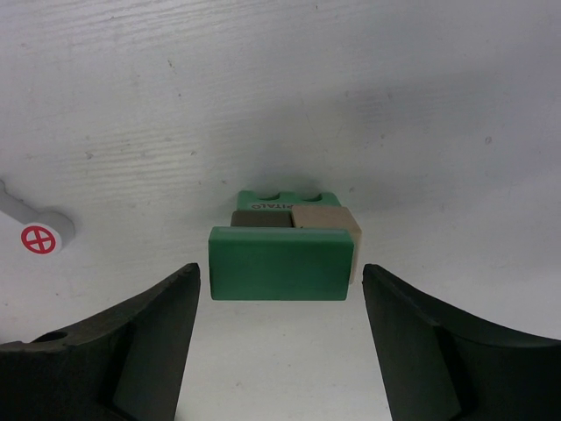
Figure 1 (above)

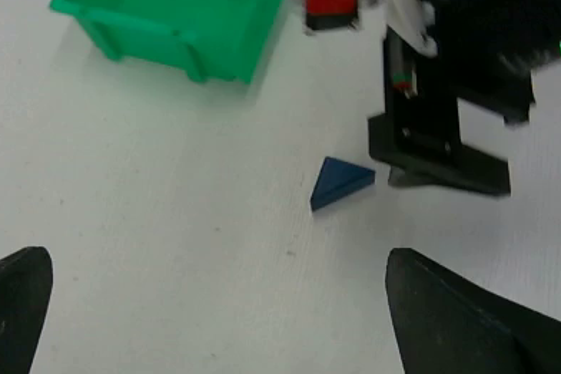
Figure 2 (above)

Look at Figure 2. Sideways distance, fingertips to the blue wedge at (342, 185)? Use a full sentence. The sideways correction needed to align the end effector with the blue wedge at (342, 185) is 8.8cm to the right.
